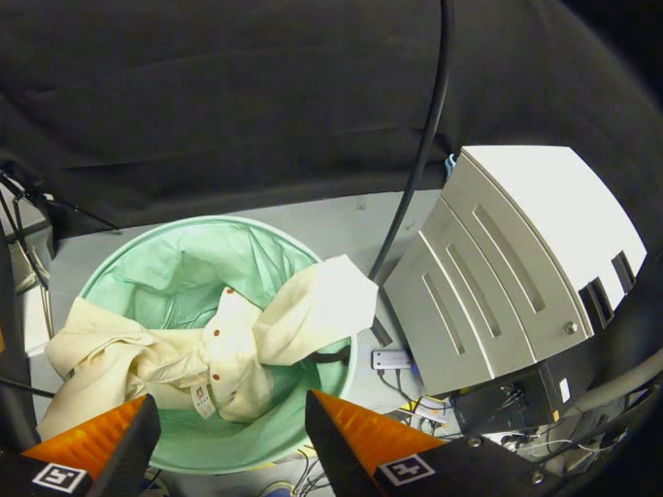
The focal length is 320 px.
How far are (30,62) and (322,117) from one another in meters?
0.85

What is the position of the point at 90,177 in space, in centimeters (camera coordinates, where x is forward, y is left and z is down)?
(70.5, 70.0, -26.3)

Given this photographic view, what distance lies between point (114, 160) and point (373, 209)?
2.876 feet

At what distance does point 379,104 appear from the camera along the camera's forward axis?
35.16 inches

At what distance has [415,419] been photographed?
0.81m

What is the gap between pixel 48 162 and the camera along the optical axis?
595 millimetres

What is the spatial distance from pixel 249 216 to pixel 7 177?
81.7cm

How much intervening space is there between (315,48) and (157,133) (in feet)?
1.71

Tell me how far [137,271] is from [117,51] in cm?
62.9

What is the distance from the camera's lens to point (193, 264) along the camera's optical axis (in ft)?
1.61

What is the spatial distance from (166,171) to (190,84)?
31.9cm

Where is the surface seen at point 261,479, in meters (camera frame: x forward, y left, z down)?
(0.628, 0.119, 0.720)

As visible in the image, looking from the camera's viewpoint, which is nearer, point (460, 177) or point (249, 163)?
point (460, 177)

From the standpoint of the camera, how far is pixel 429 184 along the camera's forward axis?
1209 mm

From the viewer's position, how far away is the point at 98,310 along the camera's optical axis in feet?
1.18

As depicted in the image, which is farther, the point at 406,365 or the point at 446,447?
the point at 406,365

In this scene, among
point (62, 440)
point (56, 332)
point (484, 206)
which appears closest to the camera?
point (62, 440)

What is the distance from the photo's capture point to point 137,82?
0.57m

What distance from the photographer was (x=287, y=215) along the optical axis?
1.04 meters

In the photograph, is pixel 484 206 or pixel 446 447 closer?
pixel 446 447

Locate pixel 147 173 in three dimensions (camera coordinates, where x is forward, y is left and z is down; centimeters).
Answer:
(78.9, 53.6, -26.9)

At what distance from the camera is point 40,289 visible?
704 mm

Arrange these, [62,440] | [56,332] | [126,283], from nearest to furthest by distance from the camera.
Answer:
[62,440]
[126,283]
[56,332]
